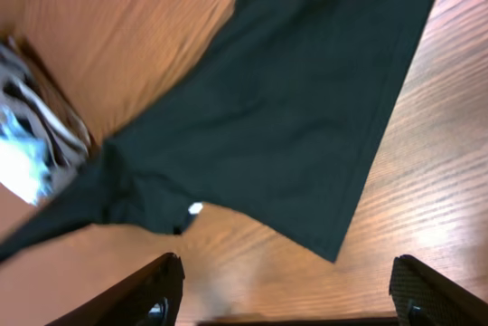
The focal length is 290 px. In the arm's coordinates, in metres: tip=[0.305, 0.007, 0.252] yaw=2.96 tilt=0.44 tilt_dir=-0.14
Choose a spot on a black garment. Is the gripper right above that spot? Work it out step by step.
Black garment: pixel (256, 139)
Where the gripper would land: (394, 99)
Error right in the image: about -0.176 m
Error up in the image: about -0.078 m
Image right, in the arm's axes = (cos(yaw), sin(yaw)) = (cos(2.96), sin(2.96)) = (-0.984, 0.181)
Image up, in the arm's axes = (-sin(yaw), cos(yaw)) = (-0.181, -0.984)
Move = error right * image right + error up * image up = -0.176 * (-0.984, 0.181) + (-0.078) * (-0.181, -0.984) = (0.187, 0.045) m
Target = tip + move = (0.305, 0.007) + (0.187, 0.045) = (0.492, 0.052) m
Distance to move = sqrt(0.187^2 + 0.045^2) = 0.192 m
Lined up (within 0.02 m)? 0.192 >= 0.02, so no
